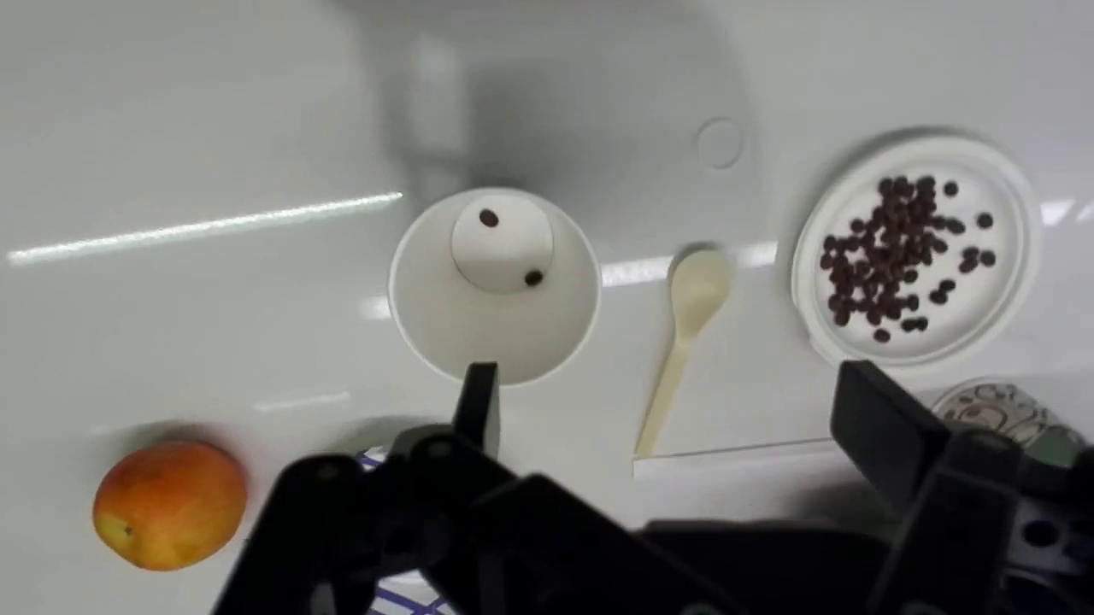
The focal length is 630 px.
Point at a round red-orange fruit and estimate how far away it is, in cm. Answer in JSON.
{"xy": [171, 505], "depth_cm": 35.9}
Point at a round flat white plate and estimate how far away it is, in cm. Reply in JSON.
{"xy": [992, 299], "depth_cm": 39.0}
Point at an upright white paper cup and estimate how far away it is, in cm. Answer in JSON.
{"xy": [513, 333], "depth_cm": 32.3}
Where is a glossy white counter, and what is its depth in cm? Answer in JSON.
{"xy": [282, 333], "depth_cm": 38.2}
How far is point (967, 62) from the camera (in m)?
0.35
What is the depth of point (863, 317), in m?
0.39
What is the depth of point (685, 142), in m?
0.35
